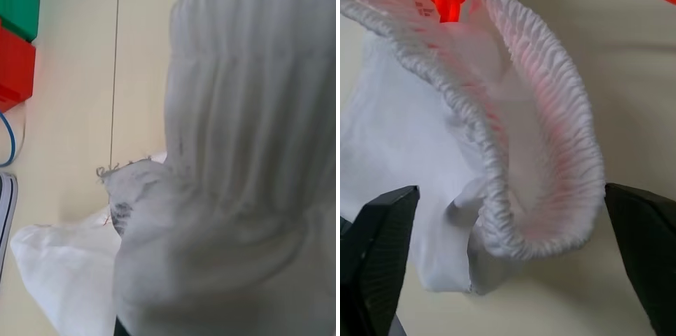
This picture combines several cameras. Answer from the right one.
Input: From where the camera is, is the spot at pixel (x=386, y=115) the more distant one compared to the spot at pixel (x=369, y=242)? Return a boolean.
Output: True
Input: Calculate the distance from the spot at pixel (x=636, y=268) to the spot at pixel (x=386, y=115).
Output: Approx. 0.211 metres
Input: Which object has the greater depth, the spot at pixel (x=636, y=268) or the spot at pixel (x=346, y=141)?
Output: The spot at pixel (x=346, y=141)
